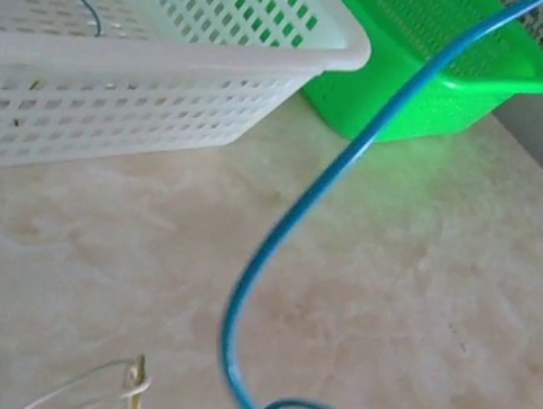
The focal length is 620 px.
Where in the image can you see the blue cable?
(343, 162)

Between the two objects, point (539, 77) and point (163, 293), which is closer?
point (163, 293)

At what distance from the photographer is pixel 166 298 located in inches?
11.91

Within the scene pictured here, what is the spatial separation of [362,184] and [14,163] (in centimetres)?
23.9

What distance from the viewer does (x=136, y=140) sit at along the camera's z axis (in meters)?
0.331

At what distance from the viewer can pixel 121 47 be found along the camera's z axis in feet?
0.773

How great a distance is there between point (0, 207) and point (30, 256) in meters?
0.029

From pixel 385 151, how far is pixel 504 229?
12.5 cm

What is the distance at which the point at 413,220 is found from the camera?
1.487 ft

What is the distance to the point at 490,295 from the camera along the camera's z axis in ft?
1.430

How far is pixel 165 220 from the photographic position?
337mm

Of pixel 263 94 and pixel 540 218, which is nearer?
pixel 263 94

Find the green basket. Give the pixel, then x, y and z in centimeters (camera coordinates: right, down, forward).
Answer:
(420, 8), at (15.3, -19.9, 63.2)

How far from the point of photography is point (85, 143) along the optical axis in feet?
1.022

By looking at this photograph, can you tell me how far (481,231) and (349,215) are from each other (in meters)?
0.140

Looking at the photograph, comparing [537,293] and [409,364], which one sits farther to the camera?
[537,293]

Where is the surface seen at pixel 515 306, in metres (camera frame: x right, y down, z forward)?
(0.183, 0.076, 0.443)

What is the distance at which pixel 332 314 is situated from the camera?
0.347m

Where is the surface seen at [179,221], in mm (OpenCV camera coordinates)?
(-49, 10, 341)
